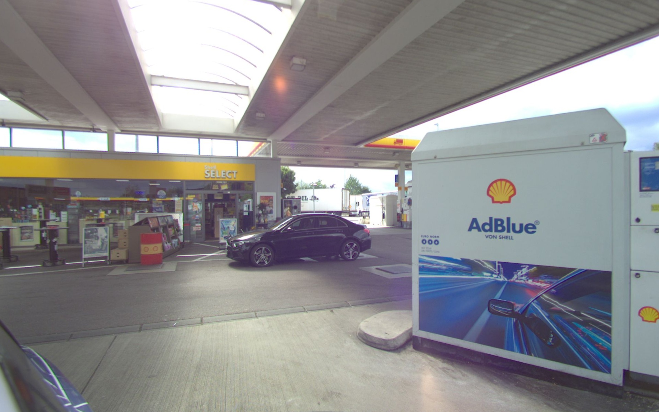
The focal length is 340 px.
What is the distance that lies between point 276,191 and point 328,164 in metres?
11.4

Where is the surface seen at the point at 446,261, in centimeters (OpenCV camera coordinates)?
(359, 161, 1007)

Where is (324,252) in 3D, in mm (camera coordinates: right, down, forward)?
(12, 1369, 10215)

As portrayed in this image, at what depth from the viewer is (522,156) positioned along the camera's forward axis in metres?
3.05

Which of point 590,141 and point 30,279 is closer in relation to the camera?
point 590,141

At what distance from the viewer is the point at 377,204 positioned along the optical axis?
28397 mm

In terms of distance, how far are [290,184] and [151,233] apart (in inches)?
1294

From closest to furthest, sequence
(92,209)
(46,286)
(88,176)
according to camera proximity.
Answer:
1. (46,286)
2. (88,176)
3. (92,209)

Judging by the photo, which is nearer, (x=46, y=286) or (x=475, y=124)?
(x=475, y=124)

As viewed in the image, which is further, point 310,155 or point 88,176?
point 310,155

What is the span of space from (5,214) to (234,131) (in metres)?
9.70

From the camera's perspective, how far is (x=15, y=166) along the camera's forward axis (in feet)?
44.3

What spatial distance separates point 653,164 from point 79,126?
17.6 m

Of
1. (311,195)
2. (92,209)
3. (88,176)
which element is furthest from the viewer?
(311,195)

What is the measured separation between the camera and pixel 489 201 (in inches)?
127

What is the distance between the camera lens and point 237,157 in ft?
54.6

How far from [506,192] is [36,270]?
38.9 feet

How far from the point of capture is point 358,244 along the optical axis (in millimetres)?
10512

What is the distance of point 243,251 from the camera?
940cm

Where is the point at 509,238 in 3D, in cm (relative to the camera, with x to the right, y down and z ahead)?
(169, 30, 312)

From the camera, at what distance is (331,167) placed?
96.3 ft

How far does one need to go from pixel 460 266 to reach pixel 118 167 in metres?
14.1

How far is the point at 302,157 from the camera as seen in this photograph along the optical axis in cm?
2308
